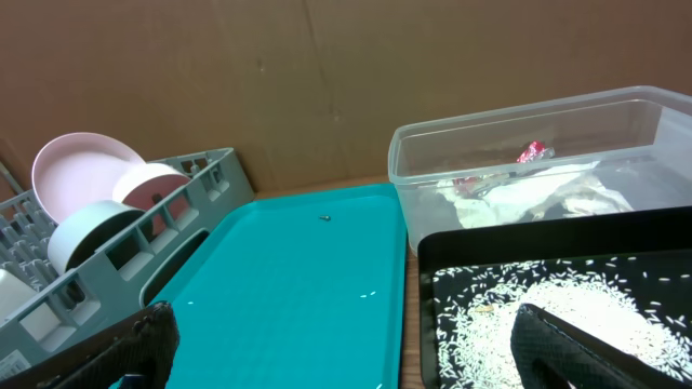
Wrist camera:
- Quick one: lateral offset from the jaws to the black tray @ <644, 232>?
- 27.8 cm to the right
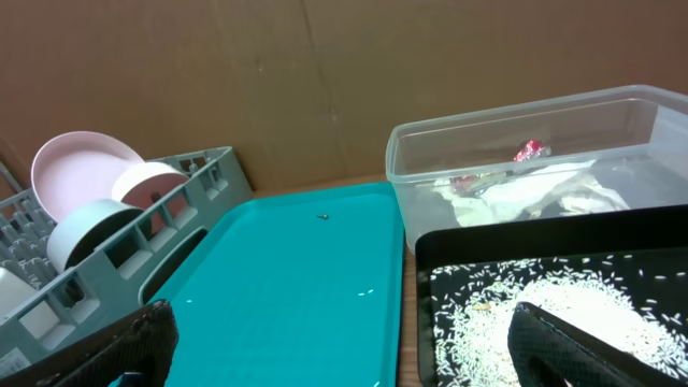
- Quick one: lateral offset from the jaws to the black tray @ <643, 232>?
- 27.9 cm to the right
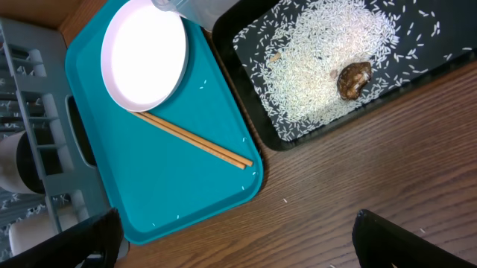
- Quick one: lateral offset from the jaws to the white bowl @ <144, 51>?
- 15.7 cm to the left
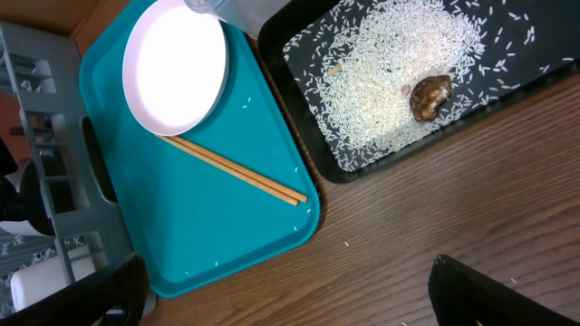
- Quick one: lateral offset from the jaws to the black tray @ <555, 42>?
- 21.3 cm to the right
